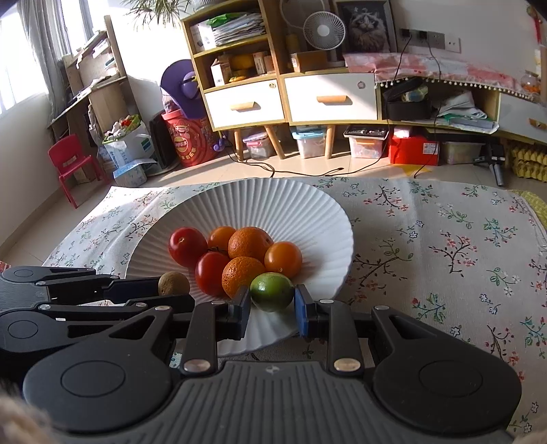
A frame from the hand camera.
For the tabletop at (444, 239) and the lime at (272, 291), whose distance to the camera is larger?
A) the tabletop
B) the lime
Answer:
A) the tabletop
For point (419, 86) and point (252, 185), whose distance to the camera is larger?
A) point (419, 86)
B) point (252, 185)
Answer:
A) point (419, 86)
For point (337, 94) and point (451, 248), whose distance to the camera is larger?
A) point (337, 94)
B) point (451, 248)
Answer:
A) point (337, 94)
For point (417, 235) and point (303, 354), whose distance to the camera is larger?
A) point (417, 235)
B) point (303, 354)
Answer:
A) point (417, 235)
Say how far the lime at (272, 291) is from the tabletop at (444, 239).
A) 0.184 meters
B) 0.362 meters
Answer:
A) 0.184 meters
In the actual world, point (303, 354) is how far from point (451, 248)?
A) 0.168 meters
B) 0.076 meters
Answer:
A) 0.168 meters
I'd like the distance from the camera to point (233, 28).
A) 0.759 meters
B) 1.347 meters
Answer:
A) 0.759 meters
